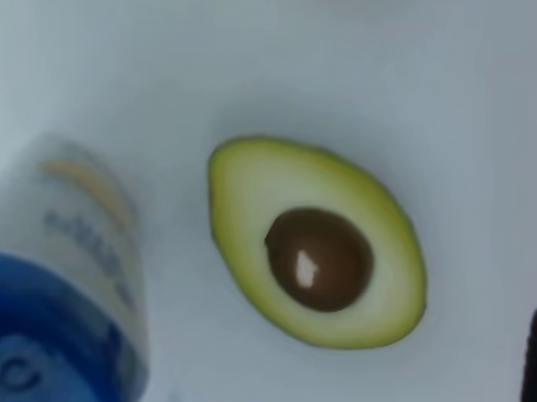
Q: Compute the distance between the fingertips and the avocado. Report lengths in millimetres. Roughly is fine.
A: around 162 mm
Q: Does the white blue-capped bottle at column 19, row 352 lie left or right of the jaws?
A: left
Q: From the fingertips, how far forward (along the gripper axis) is the white blue-capped bottle at column 19, row 352, in millimetres? Roughly is fine.
A: around 29 mm
